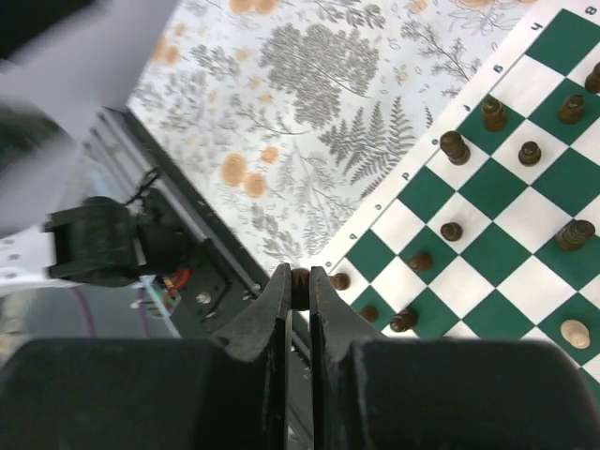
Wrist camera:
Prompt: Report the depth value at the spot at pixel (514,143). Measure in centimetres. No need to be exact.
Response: Roughly 29 centimetres.

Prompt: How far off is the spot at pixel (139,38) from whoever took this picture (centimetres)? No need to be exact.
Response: The camera is 58 centimetres from the spot at pixel (139,38).

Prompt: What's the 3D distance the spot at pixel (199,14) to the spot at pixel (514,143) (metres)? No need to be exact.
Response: Around 0.44 metres, point to point.

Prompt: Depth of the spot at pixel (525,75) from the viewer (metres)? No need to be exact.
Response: Close to 0.28 metres.

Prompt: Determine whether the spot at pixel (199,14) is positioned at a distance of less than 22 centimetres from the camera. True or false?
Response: False.

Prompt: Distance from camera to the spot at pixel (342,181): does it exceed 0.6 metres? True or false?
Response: False.

